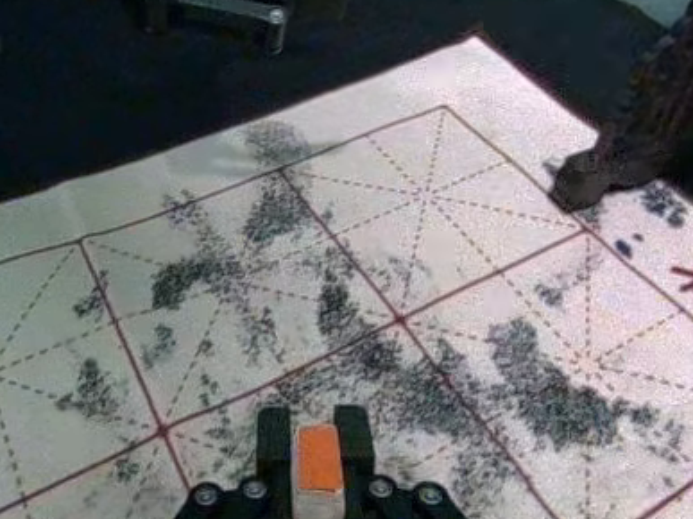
- Between the point at 190,188 and the point at 573,399, which is at greater depth?
A: the point at 190,188
B: the point at 573,399
- A: the point at 190,188
- Between the point at 509,485 and the point at 181,145, which is at greater depth?
A: the point at 181,145
B: the point at 509,485
- A: the point at 181,145
- Between the point at 410,500 and the point at 421,59, which is at greater depth?
A: the point at 421,59
B: the point at 410,500
- A: the point at 421,59
